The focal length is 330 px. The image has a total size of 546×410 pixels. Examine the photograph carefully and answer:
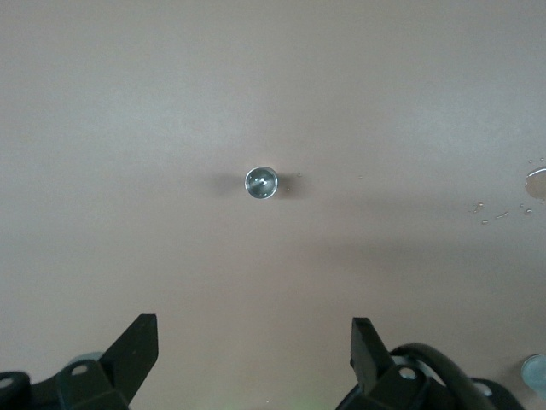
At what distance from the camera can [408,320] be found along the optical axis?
25.37 inches

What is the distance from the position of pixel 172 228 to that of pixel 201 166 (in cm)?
12.9

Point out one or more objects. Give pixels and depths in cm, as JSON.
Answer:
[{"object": "metal jigger", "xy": [262, 182], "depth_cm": 51.2}]

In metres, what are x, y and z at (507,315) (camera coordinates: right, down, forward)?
(0.452, 0.208, 0.639)

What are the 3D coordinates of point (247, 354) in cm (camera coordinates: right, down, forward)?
(-5.6, 29.3, 66.1)

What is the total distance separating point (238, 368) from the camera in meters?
0.67

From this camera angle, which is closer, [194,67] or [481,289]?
[194,67]

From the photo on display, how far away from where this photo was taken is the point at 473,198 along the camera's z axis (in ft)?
1.99

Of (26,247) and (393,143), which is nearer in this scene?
(393,143)

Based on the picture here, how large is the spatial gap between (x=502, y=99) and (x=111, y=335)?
2.817 ft

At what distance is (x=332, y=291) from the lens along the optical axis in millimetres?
638

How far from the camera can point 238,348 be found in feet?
2.16

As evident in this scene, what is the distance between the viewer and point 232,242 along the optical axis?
626mm

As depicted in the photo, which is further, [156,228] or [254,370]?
[254,370]

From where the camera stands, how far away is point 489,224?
61.2 centimetres

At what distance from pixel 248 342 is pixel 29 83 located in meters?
0.63

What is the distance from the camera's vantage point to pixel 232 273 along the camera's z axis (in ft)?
2.09

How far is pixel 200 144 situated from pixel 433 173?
429 mm
